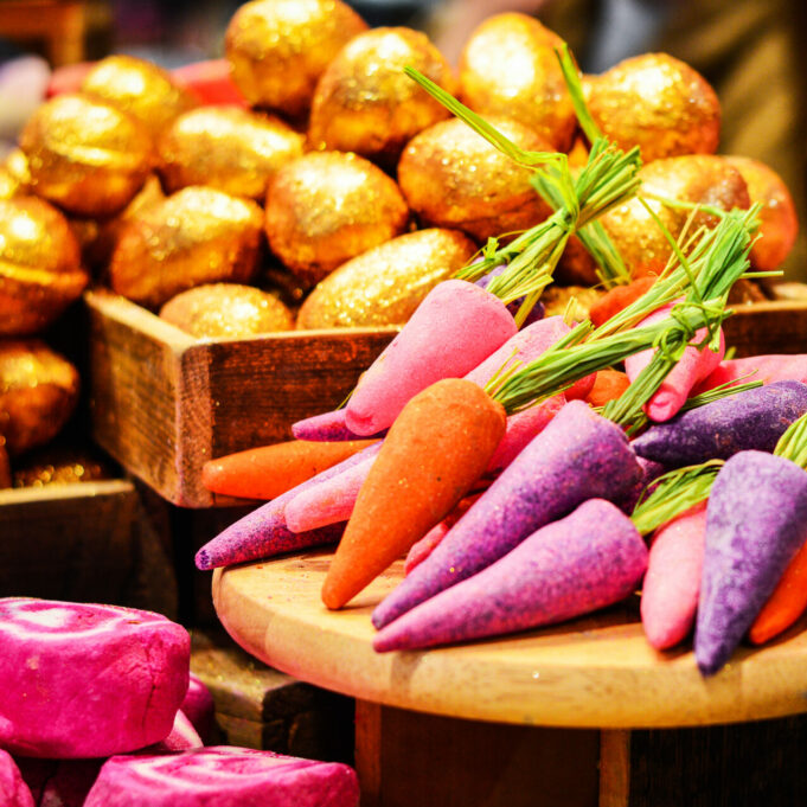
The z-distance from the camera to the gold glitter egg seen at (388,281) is 80.8 centimetres.
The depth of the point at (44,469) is 87.3 centimetres.
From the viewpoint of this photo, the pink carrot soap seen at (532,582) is 60.1 centimetres away.
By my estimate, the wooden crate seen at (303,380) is 78.1 centimetres from the camera.
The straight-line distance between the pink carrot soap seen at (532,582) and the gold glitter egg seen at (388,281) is 24.7 centimetres.
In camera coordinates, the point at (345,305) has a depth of 80.5 centimetres.
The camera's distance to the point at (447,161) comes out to 82.7 centimetres.
